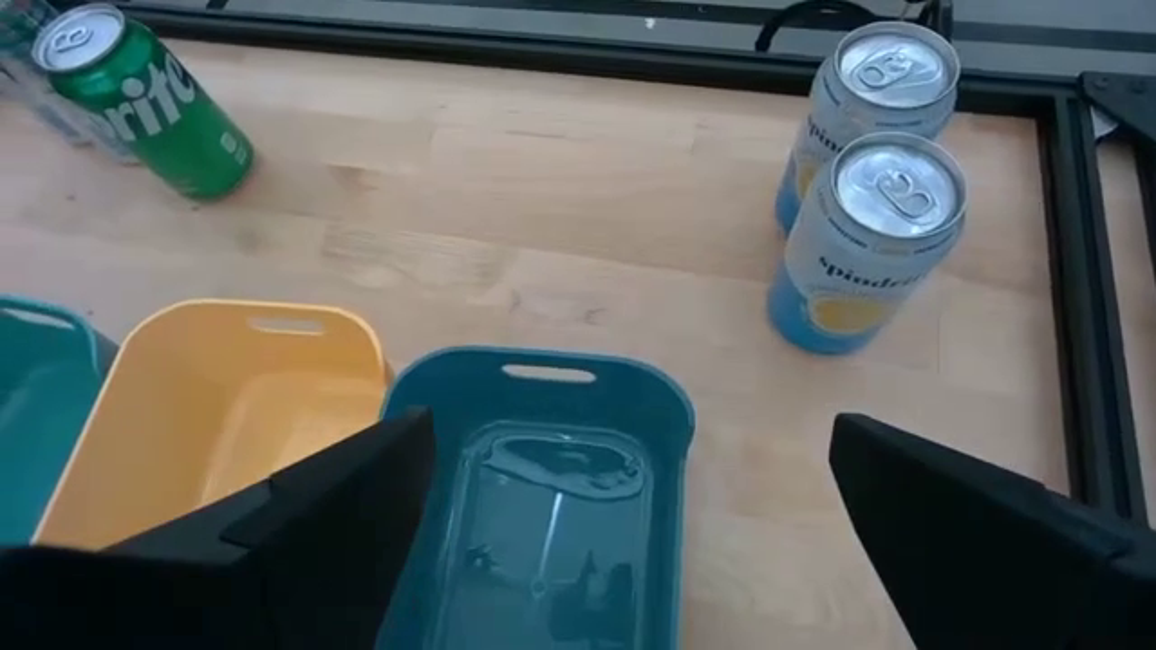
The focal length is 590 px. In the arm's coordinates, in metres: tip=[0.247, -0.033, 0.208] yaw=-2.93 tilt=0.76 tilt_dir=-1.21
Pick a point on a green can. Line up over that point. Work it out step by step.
Green can: pixel (111, 65)
Where the gripper would land: (656, 521)
Gap right in the picture ~ -0.302 m
Gap up in the picture ~ 0.247 m
Picture right, in the arm's axes = (cos(yaw), sin(yaw)) = (cos(-2.93), sin(-2.93)) = (-0.978, -0.210)
Picture up, in the arm's axes = (-sin(yaw), cos(yaw)) = (0.210, -0.978)
Move = gap right * picture right + gap up * picture up = -0.302 * (-0.978, -0.210) + 0.247 * (0.210, -0.978) = (0.347, -0.178) m
Goal = tip + move = (0.247, -0.033) + (0.347, -0.178) = (0.594, -0.211) m
Length of the move = sqrt(0.347**2 + (-0.178)**2) = 0.390 m
Lined up before moving (within 0.02 m)? 0.390 >= 0.02, so no
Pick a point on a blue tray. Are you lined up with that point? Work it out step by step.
Blue tray: pixel (539, 571)
Where the gripper would land: (656, 521)
Gap right in the picture ~ -0.063 m
Gap up in the picture ~ -0.024 m
Picture right, in the arm's axes = (cos(yaw), sin(yaw)) = (cos(-2.93), sin(-2.93)) = (-0.978, -0.210)
Picture up, in the arm's axes = (-sin(yaw), cos(yaw)) = (0.210, -0.978)
Move = gap right * picture right + gap up * picture up = -0.063 * (-0.978, -0.210) + (-0.024) * (0.210, -0.978) = (0.057, 0.037) m
Goal = tip + move = (0.247, -0.033) + (0.057, 0.037) = (0.304, 0.004) m
Length of the move = sqrt(0.057**2 + 0.037**2) = 0.068 m
Lined up (within 0.02 m)? 0.068 >= 0.02, so no
